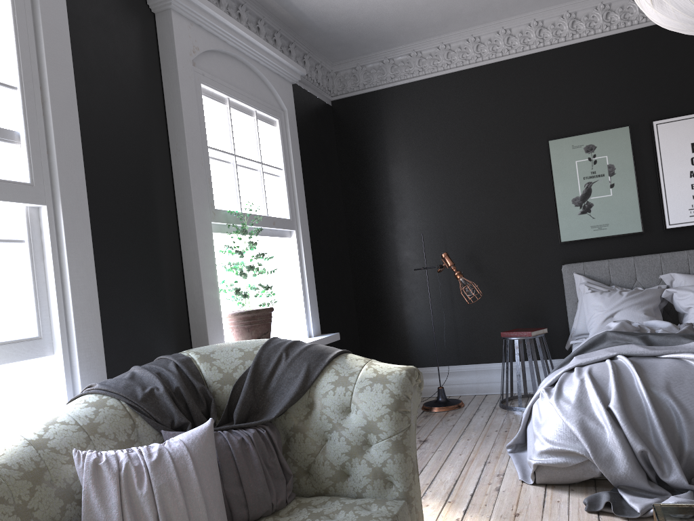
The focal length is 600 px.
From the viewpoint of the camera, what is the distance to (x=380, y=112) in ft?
22.5

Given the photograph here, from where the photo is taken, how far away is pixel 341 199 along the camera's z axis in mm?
7015

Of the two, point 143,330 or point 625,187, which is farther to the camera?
point 625,187

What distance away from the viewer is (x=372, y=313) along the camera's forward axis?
274 inches

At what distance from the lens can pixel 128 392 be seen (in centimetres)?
253

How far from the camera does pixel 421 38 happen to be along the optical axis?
651 cm

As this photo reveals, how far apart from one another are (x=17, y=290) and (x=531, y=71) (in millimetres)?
5385

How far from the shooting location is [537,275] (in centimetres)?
631

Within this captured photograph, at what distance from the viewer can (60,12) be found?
10.1 feet

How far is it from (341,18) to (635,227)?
139 inches

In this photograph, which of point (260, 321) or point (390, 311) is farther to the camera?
point (390, 311)

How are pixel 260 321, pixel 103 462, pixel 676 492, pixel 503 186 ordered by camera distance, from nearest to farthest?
pixel 103 462 → pixel 676 492 → pixel 260 321 → pixel 503 186

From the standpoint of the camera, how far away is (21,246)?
282 cm

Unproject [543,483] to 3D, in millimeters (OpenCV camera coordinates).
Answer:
(1193, 1281, 3653)

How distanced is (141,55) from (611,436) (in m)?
3.68

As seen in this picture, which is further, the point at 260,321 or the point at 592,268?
the point at 592,268

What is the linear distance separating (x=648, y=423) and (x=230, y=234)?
2.97m

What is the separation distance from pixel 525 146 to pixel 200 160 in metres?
3.68

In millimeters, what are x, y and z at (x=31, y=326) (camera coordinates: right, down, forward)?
(-1483, 254, 2825)

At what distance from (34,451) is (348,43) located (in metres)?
5.42

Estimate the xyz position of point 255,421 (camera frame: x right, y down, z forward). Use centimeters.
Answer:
(-40, 66, 265)

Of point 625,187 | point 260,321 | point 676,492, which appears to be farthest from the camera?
point 625,187

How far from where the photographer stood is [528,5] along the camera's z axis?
599 cm
